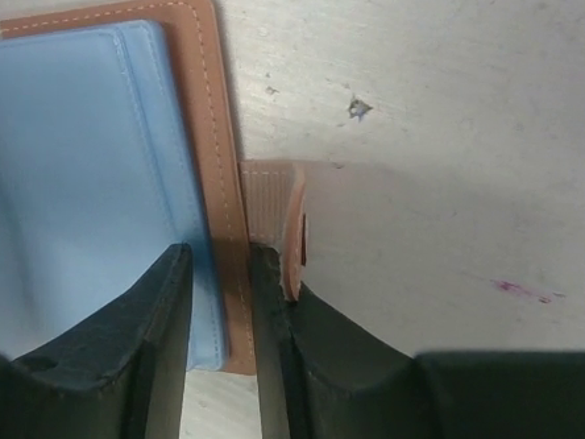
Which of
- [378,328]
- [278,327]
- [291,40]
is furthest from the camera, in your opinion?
[378,328]

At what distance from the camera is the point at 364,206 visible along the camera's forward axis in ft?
0.455

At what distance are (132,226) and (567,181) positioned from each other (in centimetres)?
10.4

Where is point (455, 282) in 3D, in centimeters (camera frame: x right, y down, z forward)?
(3.8, 1.5, 14.1)

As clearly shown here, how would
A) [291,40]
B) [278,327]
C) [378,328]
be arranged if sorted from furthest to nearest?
[378,328] → [291,40] → [278,327]

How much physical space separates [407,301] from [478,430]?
0.115 meters

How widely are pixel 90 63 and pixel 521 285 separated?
0.114 meters

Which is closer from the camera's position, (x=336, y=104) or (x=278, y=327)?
(x=278, y=327)

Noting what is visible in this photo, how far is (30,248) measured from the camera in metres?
0.161

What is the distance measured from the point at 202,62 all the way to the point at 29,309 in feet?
0.315

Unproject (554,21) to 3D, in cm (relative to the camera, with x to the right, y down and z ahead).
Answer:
(5.0, -3.8, 11.4)

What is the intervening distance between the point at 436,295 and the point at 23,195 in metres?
0.113

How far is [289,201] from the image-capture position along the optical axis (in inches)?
5.50

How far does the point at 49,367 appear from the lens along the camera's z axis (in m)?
0.070

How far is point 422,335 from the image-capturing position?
14.8 cm

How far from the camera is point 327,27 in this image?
0.124 metres

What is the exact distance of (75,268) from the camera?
0.160 m

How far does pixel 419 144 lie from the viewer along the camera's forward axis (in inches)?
5.11

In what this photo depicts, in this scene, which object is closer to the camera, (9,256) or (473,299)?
(473,299)

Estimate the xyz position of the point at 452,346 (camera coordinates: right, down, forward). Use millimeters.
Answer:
(39, 31, 147)

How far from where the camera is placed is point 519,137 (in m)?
0.124

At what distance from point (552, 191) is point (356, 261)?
0.151ft
